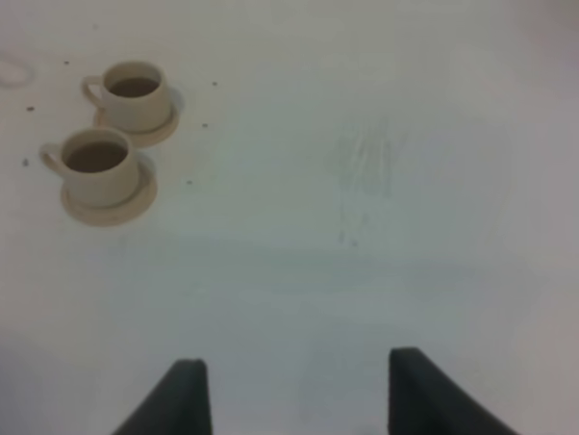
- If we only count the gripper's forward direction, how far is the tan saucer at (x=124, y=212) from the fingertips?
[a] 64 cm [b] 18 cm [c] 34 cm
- c
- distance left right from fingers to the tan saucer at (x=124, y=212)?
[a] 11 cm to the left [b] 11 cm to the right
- a
